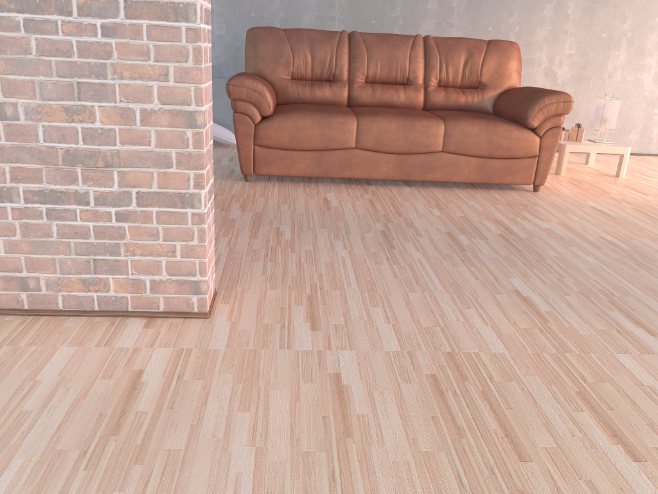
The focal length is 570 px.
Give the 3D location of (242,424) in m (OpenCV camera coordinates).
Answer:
(-0.20, 0.42, 1.34)

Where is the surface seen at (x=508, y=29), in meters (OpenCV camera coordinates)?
(1.61, -1.94, 5.10)

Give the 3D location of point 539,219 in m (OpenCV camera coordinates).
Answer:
(1.18, -0.16, 3.18)

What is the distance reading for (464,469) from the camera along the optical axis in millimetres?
1235

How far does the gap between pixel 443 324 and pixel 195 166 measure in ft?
3.09

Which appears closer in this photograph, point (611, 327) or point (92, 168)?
point (92, 168)

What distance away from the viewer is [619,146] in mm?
4357

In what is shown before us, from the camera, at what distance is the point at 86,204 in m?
1.70

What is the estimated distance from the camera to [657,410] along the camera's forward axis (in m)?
1.48

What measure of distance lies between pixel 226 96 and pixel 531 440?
14.0ft

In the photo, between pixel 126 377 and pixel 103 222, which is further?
pixel 103 222

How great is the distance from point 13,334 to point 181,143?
2.47ft

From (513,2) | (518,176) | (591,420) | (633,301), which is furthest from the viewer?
(513,2)

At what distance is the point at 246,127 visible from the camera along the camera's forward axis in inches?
139

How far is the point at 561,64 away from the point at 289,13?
2514 mm

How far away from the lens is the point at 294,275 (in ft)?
7.29

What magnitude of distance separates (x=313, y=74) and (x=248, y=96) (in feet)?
2.78

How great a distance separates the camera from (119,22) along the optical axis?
5.04 ft

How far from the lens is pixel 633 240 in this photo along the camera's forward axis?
9.46ft

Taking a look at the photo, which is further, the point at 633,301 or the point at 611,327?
the point at 633,301

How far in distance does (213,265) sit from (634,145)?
503 centimetres

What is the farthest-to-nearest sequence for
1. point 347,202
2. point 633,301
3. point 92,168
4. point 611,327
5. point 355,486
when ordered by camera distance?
point 347,202, point 633,301, point 611,327, point 92,168, point 355,486

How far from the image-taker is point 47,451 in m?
1.22
